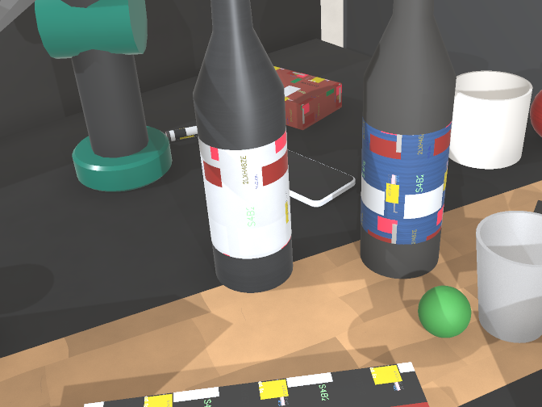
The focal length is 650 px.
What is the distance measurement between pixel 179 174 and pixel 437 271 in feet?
1.131

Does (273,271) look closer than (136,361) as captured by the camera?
No

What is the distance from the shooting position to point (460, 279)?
60.8 cm

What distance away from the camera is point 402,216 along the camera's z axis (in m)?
0.576

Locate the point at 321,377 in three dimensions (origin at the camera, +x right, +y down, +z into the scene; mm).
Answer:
(37, 127, 477)

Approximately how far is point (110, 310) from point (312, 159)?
33.5 cm

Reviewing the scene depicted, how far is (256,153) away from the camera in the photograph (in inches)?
20.96

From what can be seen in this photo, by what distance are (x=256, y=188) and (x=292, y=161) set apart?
0.257 metres

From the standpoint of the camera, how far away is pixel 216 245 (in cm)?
59.9

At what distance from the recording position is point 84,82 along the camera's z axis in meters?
0.735

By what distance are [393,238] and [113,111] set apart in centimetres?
35.9

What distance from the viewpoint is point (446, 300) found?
0.524m

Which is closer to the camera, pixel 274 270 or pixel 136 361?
pixel 136 361

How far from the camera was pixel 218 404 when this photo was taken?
1.513 ft

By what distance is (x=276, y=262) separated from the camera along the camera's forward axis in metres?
0.600

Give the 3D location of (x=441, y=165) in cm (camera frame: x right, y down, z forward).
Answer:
(14.6, -3.2, 56.1)
